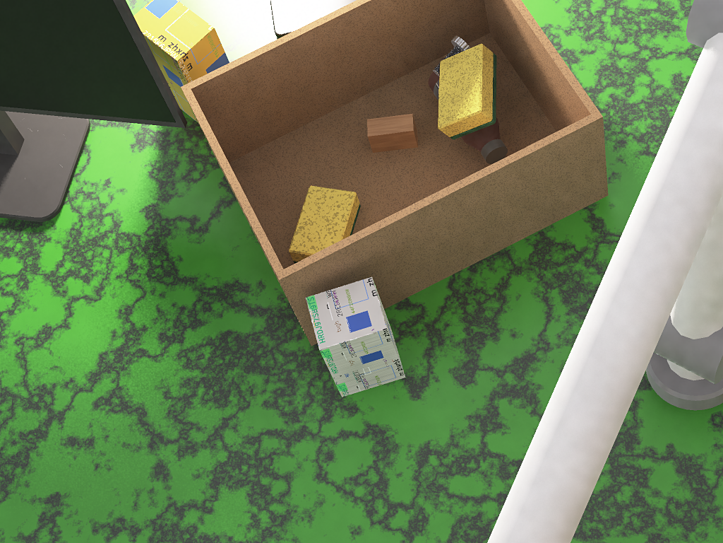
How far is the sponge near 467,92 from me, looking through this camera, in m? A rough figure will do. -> 1.8 m
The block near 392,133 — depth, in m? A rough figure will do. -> 1.8 m
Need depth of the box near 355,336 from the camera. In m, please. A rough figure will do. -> 1.6 m
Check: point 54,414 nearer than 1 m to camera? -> no
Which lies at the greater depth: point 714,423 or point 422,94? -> point 422,94
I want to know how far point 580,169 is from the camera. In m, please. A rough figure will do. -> 1.7 m
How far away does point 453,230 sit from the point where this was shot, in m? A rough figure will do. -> 1.7 m
